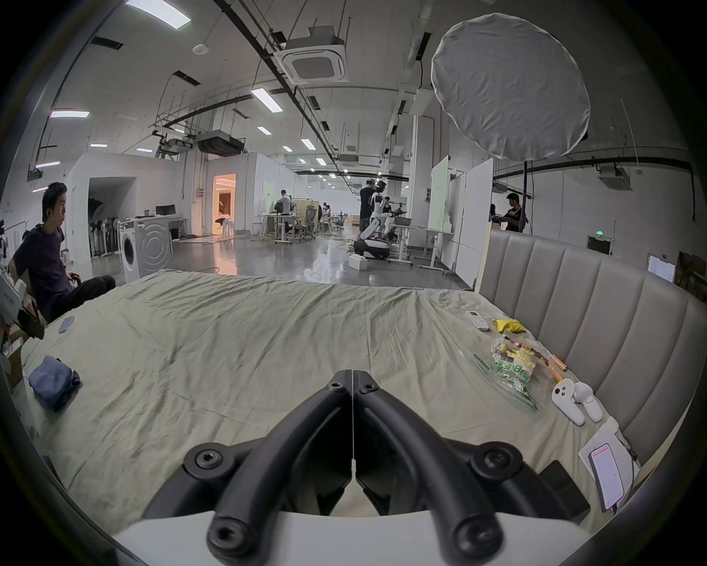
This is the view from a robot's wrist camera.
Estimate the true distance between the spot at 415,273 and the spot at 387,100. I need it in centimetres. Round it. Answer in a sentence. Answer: The 3D distance between the spot at 415,273 and the spot at 387,100 comes to 559 centimeters.
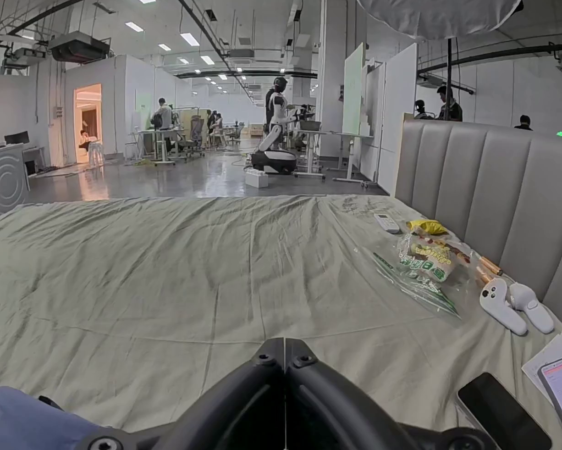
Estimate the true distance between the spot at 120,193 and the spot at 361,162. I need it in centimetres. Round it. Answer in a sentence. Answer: The 3D distance between the spot at 120,193 and the spot at 361,162 comes to 377 centimeters.
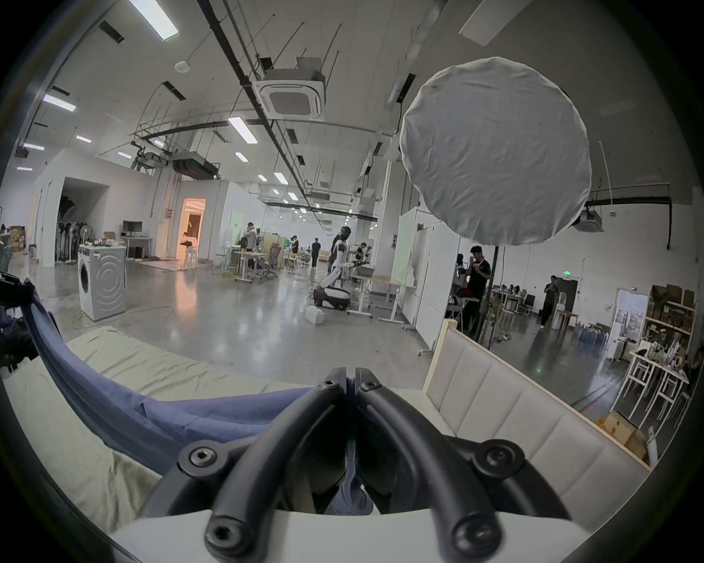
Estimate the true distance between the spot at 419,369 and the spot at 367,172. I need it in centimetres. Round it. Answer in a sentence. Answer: The 3D distance between the spot at 419,369 and the spot at 367,172 comes to 649 centimeters.
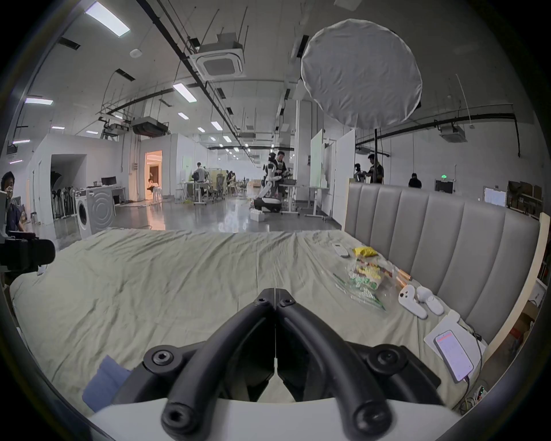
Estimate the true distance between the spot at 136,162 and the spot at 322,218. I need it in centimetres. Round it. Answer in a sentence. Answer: The 3D distance between the spot at 136,162 and the spot at 322,218 comes to 812 centimeters.
